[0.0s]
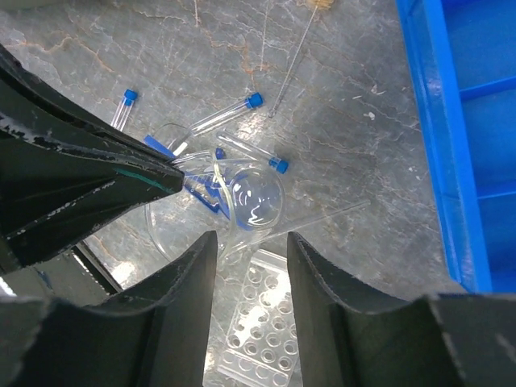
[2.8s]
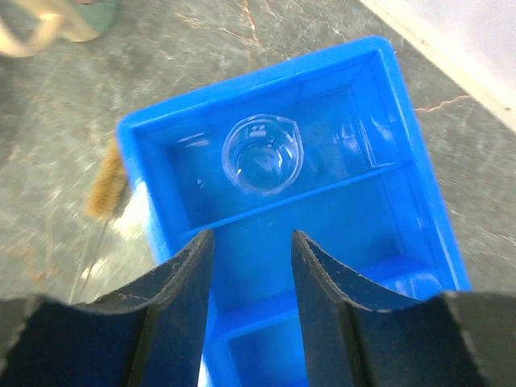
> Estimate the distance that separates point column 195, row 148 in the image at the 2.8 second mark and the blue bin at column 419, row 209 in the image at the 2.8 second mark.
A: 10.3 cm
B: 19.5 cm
B: 19.5 cm
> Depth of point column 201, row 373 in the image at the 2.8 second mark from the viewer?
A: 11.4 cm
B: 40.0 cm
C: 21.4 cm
C: 21.4 cm
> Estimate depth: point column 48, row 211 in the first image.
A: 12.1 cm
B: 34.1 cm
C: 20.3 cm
A: 12.1 cm
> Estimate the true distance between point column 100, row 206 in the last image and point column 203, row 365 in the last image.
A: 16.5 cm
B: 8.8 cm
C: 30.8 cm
A: 16.5 cm
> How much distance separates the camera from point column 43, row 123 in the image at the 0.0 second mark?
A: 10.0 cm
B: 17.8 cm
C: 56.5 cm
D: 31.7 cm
A: 10.0 cm
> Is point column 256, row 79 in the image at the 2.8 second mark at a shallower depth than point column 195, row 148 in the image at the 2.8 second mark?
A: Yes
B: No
A: Yes
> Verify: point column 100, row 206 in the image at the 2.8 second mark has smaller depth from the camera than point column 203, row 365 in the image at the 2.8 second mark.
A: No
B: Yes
A: No
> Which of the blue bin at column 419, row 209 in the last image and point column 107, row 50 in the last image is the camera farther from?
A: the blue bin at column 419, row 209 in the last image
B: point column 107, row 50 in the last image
B: point column 107, row 50 in the last image
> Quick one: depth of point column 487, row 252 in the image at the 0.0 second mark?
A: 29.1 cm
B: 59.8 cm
A: 29.1 cm
